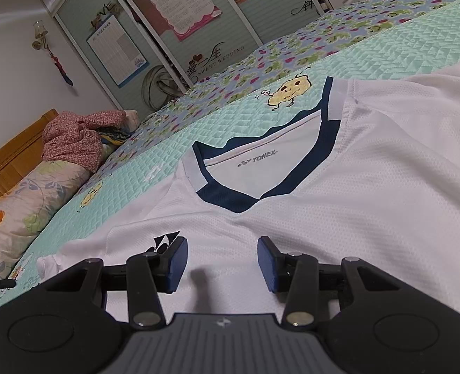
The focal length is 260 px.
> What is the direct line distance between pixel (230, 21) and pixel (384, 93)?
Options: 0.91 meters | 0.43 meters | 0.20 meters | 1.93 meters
1.93 meters
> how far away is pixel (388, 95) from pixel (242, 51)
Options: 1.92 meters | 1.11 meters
1.92 meters
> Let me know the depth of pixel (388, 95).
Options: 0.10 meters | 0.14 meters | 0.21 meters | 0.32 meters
0.21 meters
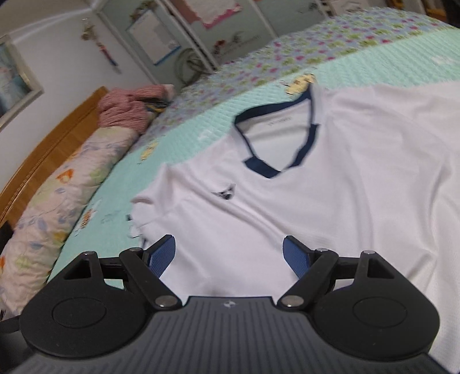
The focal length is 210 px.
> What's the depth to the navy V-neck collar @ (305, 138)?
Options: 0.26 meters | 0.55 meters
0.26 meters
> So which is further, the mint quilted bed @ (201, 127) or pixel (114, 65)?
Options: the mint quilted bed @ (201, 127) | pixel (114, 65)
pixel (114, 65)
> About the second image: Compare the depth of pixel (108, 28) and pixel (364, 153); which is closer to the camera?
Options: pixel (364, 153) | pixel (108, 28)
pixel (364, 153)
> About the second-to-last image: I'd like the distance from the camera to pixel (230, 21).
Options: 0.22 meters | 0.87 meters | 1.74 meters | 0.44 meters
1.74 meters
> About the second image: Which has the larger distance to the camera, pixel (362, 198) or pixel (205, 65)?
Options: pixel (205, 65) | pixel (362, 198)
pixel (205, 65)
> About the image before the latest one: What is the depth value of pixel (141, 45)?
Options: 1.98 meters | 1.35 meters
1.98 meters
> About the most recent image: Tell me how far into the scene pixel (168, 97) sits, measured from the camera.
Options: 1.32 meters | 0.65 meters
1.32 meters
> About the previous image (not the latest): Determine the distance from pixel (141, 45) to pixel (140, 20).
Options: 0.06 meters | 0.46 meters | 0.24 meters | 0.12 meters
0.24 meters
